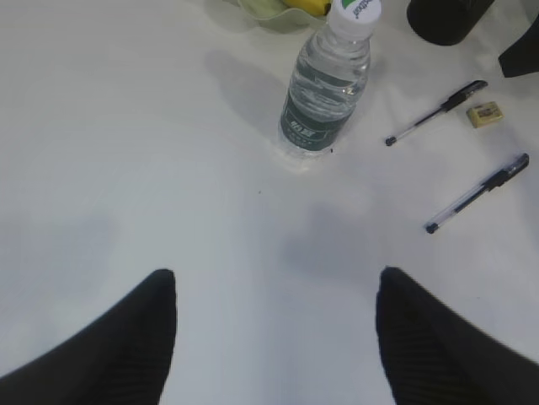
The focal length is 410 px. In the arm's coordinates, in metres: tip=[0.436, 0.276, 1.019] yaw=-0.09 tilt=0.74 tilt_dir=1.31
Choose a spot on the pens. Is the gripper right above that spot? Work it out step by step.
Pens: pixel (437, 113)
Where the gripper would land: (228, 327)
Error right in the image ≈ 0.219 m
Error up in the image ≈ 0.227 m
Image right, in the arm's axes = (cos(yaw), sin(yaw)) = (cos(-0.09), sin(-0.09)) = (0.996, -0.090)
Image up, in the arm's axes = (-sin(yaw), cos(yaw)) = (0.090, 0.996)
Move = error right * image right + error up * image up = 0.219 * (0.996, -0.090) + 0.227 * (0.090, 0.996) = (0.239, 0.206) m
Target = tip + move = (0.436, 0.276) + (0.239, 0.206) = (0.675, 0.482) m
Length of the move = sqrt(0.239^2 + 0.206^2) = 0.316 m
Lined up (within 0.02 m)? 0.316 >= 0.02, so no
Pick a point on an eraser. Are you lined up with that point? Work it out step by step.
Eraser: pixel (483, 114)
Where the gripper would land: (228, 327)
Error right in the image ≈ 0.268 m
Error up in the image ≈ 0.225 m
Image right, in the arm's axes = (cos(yaw), sin(yaw)) = (cos(-0.09), sin(-0.09)) = (0.996, -0.090)
Image up, in the arm's axes = (-sin(yaw), cos(yaw)) = (0.090, 0.996)
Move = error right * image right + error up * image up = 0.268 * (0.996, -0.090) + 0.225 * (0.090, 0.996) = (0.287, 0.200) m
Target = tip + move = (0.436, 0.276) + (0.287, 0.200) = (0.723, 0.476) m
Length of the move = sqrt(0.287^2 + 0.200^2) = 0.350 m
Lined up (within 0.02 m)? 0.350 >= 0.02, so no
